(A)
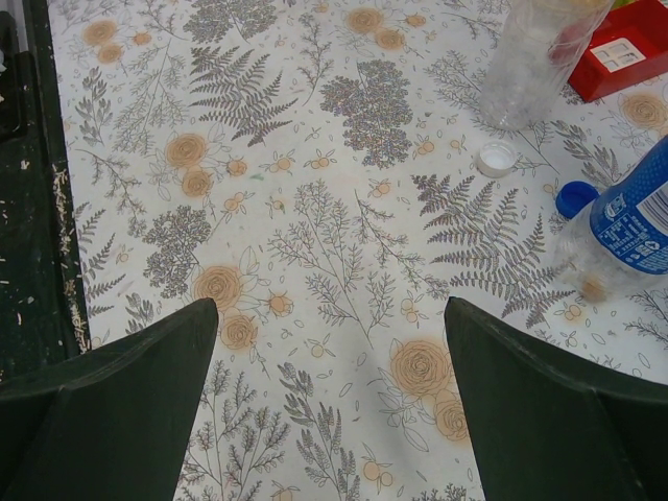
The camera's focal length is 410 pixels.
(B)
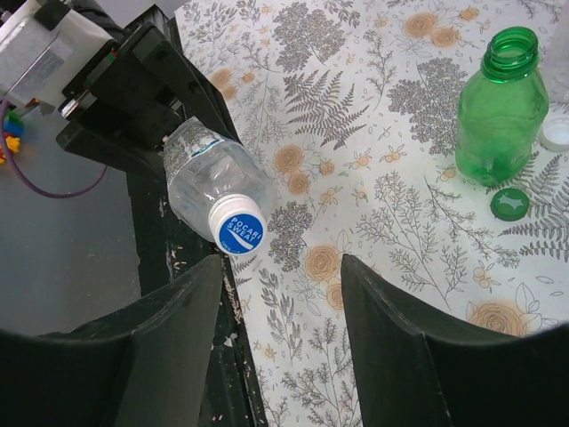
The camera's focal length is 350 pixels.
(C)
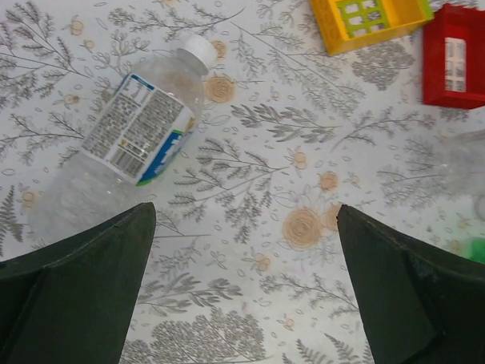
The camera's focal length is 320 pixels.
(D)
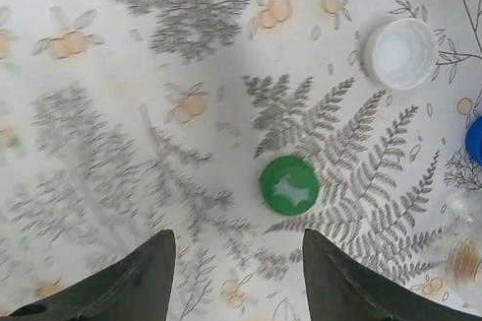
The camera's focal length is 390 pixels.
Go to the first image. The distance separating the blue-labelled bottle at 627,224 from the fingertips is 7.5 inches.
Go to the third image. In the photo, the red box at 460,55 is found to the right of the gripper.
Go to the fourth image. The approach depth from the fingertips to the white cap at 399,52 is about 3.4 inches.
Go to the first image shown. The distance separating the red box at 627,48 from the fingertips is 17.3 inches.
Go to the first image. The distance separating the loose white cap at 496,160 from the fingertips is 10.6 inches.
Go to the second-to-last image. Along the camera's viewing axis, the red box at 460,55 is 14.0 inches out.
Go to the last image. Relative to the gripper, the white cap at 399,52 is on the right.
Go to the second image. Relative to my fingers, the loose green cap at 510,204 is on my right.
